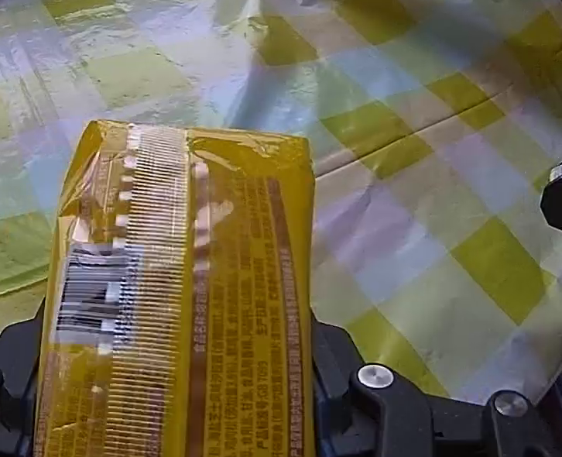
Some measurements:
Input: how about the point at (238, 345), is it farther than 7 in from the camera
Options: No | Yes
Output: No
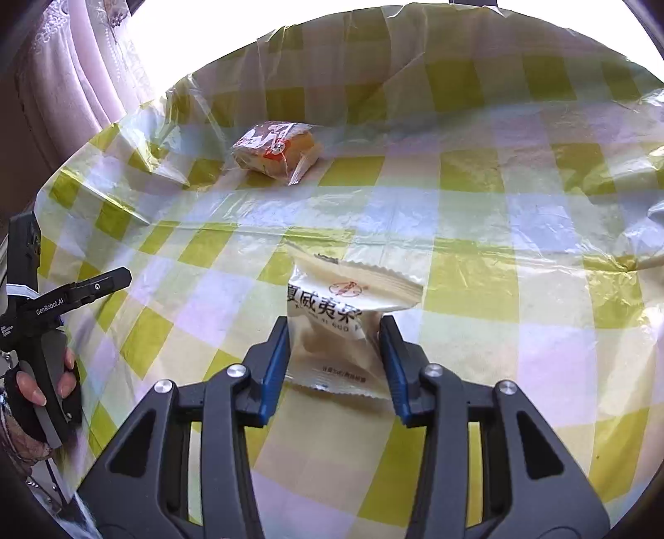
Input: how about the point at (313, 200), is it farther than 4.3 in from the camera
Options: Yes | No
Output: Yes
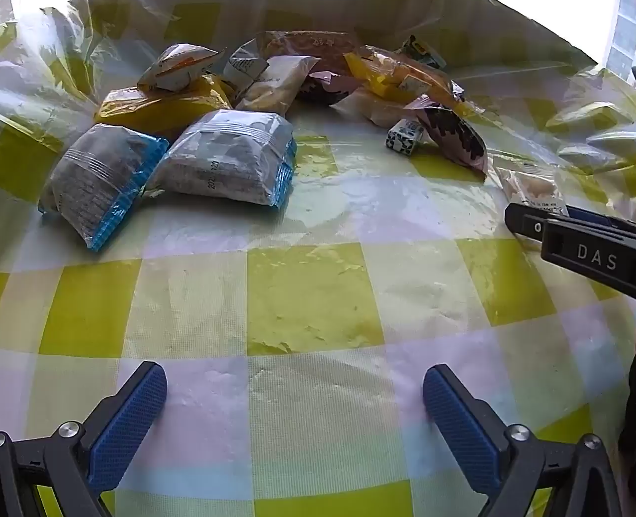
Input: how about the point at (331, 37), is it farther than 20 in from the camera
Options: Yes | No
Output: No
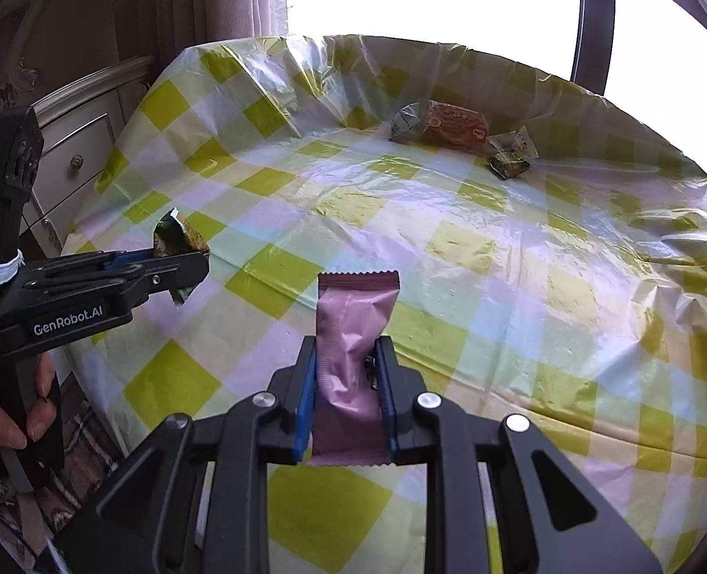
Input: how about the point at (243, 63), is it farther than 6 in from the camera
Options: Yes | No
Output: Yes
